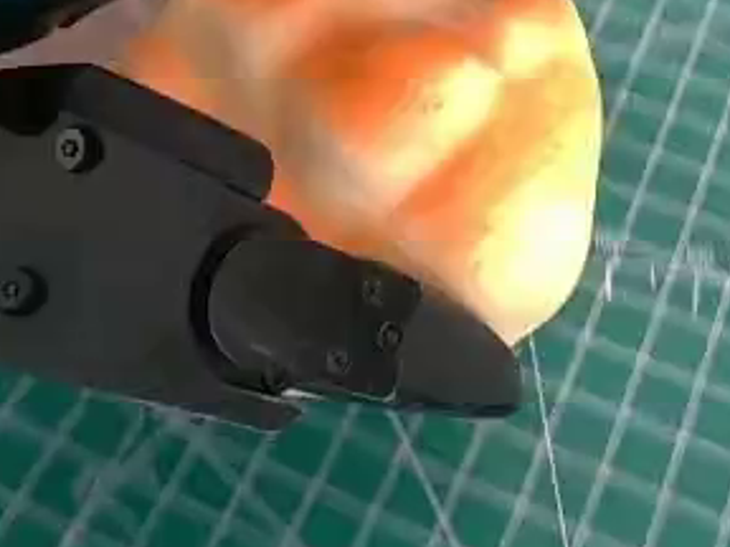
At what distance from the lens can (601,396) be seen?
6.03 inches

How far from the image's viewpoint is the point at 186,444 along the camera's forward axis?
155 mm

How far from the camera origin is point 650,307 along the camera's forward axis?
0.159 metres

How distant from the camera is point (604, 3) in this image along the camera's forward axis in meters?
0.189

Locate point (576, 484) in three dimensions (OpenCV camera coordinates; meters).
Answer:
(0.032, 0.031, 0.149)

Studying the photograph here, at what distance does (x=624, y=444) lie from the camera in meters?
0.150

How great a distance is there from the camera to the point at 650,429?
15.0cm

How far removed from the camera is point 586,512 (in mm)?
147

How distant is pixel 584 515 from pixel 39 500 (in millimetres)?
79

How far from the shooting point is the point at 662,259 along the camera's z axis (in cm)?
16.3

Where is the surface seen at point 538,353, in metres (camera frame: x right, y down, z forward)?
(0.028, 0.013, 0.158)

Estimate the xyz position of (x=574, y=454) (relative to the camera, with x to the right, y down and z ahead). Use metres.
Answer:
(0.032, 0.027, 0.150)

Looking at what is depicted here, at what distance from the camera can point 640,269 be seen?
0.163 meters
